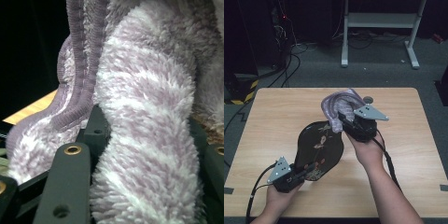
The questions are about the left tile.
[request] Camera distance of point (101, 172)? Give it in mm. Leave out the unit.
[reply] 68
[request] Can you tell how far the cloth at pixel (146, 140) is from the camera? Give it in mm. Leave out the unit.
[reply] 69
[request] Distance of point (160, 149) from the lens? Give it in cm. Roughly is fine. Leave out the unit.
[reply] 7
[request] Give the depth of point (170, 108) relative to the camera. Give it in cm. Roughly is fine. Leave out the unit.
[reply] 8
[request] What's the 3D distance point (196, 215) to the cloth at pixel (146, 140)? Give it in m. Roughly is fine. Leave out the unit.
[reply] 0.03
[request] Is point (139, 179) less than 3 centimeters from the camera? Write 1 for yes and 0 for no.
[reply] 0
